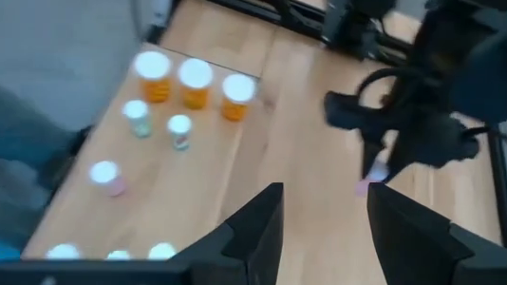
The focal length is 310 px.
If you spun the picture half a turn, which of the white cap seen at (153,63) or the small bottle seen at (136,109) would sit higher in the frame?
the small bottle

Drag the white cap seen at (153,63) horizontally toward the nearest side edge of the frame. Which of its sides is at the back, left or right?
right

